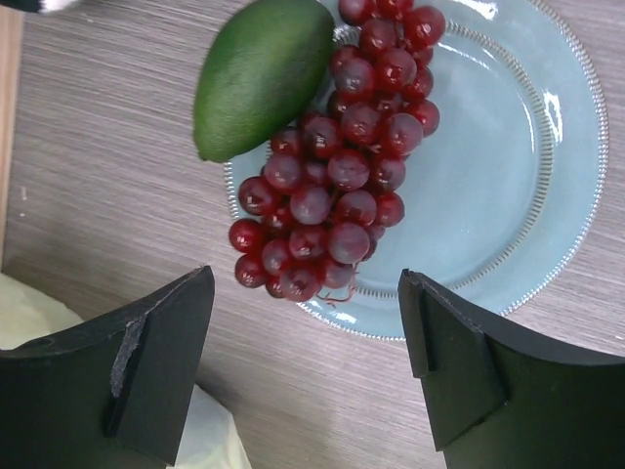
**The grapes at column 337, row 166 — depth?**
Maybe 19 centimeters.

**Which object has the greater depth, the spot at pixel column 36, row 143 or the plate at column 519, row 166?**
The spot at pixel column 36, row 143, by depth.

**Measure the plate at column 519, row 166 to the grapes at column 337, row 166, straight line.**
Roughly 11 centimeters.

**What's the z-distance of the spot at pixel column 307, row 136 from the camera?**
Depth: 19 centimeters.

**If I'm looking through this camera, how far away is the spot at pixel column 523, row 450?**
7 centimeters, roughly.

